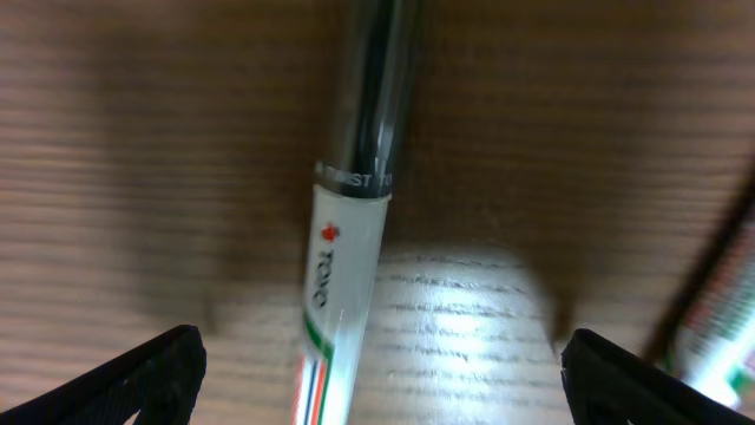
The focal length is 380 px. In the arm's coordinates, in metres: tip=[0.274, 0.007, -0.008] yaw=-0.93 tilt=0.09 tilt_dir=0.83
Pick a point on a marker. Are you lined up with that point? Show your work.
Marker: at (355, 167)
Spot straight below the gripper: (377, 336)
Error right in the image ≈ -0.005 m
Error up in the image ≈ 0.047 m
Image right, in the arm's axes = (cos(yaw), sin(yaw)) = (cos(-0.93), sin(-0.93)) = (0.598, -0.802)
Image up, in the arm's axes = (-sin(yaw), cos(yaw)) = (0.802, 0.598)
Move = error right × image right + error up × image up = -0.005 × (0.598, -0.802) + 0.047 × (0.802, 0.598) = (0.035, 0.032) m
Goal = tip + move = (0.274, 0.007) + (0.035, 0.032) = (0.309, 0.039) m
Length of the move = √(0.035² + 0.032²) = 0.047 m
Lined up (within 0.02 m)? 0.047 ≥ 0.02, so no
